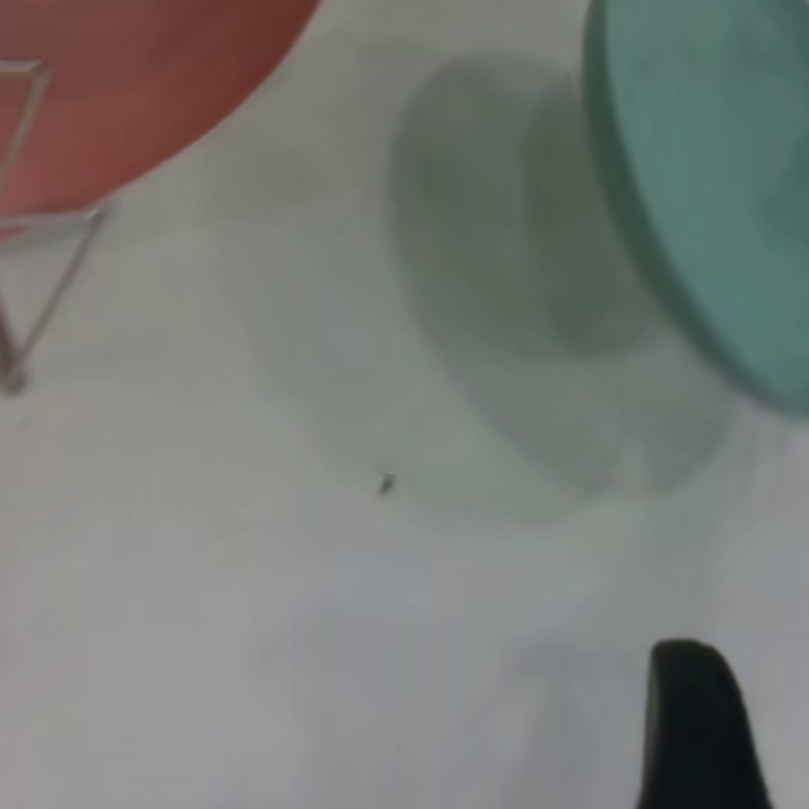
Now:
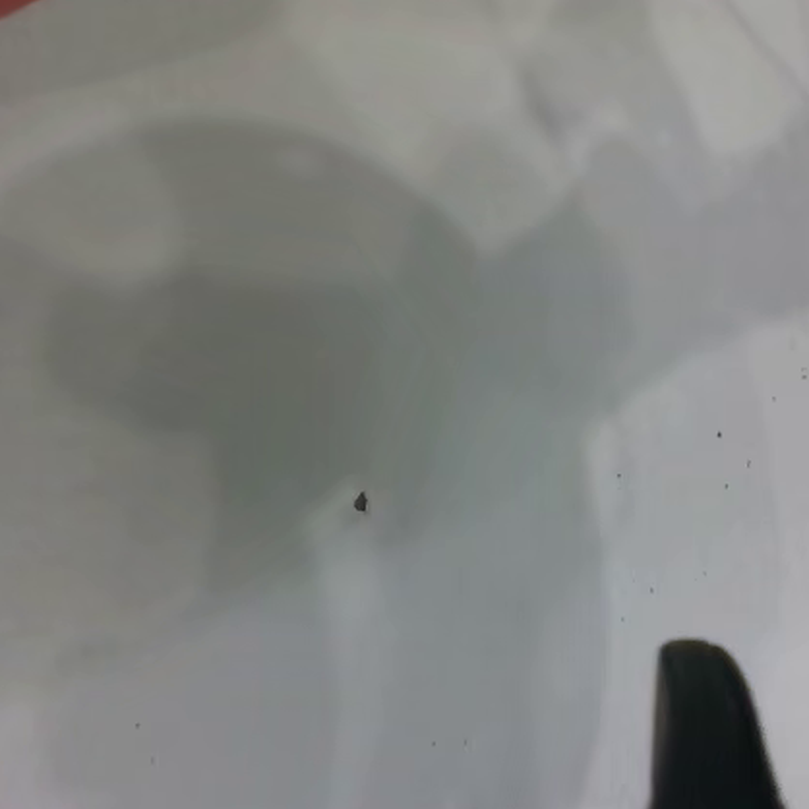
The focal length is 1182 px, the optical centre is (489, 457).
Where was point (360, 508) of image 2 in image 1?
[393, 489]
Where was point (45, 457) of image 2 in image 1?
[189, 437]
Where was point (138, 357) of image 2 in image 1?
[245, 384]
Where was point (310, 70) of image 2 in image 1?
[353, 221]
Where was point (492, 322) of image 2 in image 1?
[487, 380]
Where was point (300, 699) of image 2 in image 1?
[354, 606]
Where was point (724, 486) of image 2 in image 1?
[687, 510]
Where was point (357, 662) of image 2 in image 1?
[393, 589]
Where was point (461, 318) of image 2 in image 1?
[464, 376]
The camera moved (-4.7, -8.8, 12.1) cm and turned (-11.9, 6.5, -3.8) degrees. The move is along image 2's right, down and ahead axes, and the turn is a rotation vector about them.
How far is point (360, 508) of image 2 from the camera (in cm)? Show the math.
In image 1: (393, 489)
Lens distortion: small
Corrected for the turn = (393, 489) rotated by (11.9, -6.5, 3.8) degrees = (259, 228)
Disparity in y = 228 - 508 = -280 px
Pixels from centre = 228 - 457 = -229 px
Depth = (focal length * move down - pixels from centre * move ahead) / disparity = (1182 * (-8.8) - (-229) * 12.1) / (-280) = (-10401.6 - (-2770.9)) / (-280) = -7630.7 / (-280) = 27.3 cm
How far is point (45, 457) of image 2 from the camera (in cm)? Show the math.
In image 1: (189, 437)
Lens distortion: small
Corrected for the turn = (189, 437) rotated by (11.9, -6.5, 3.8) degrees = (41, 155)
Disparity in y = 155 - 457 = -302 px
Pixels from centre = 155 - 457 = -302 px
Depth = (focal length * move down - pixels from centre * move ahead) / disparity = (1182 * (-8.8) - (-302) * 12.1) / (-302) = (-10401.6 - (-3654.2)) / (-302) = -6747.4 / (-302) = 22.3 cm
